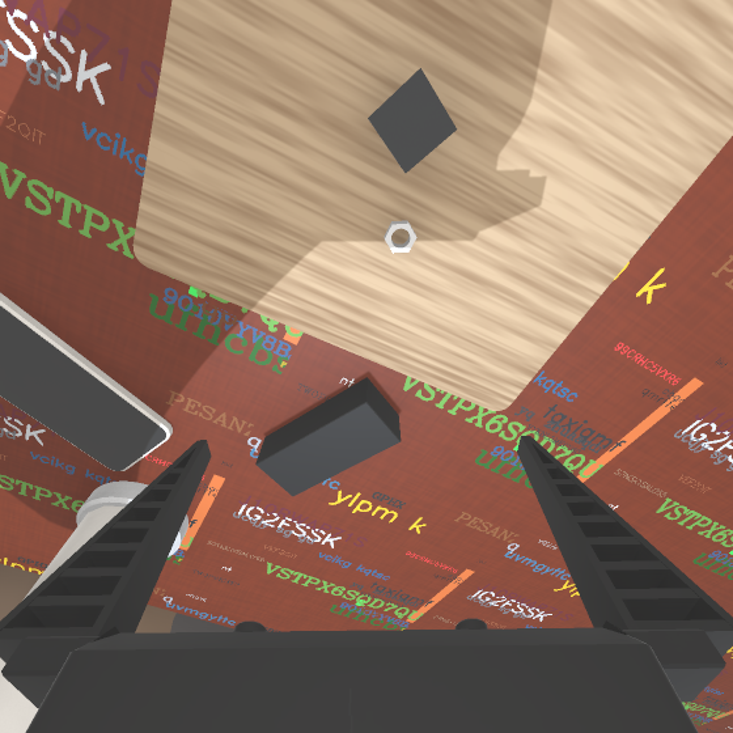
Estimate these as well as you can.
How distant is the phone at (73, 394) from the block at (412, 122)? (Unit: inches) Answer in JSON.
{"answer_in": 11.4}
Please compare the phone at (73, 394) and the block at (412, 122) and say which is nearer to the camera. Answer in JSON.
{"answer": "block"}
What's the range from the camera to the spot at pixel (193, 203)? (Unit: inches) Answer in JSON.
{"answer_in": 8.9}
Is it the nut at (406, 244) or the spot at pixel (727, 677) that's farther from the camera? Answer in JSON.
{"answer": "spot at pixel (727, 677)"}
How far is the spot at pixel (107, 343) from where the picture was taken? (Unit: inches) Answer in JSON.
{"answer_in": 10.8}
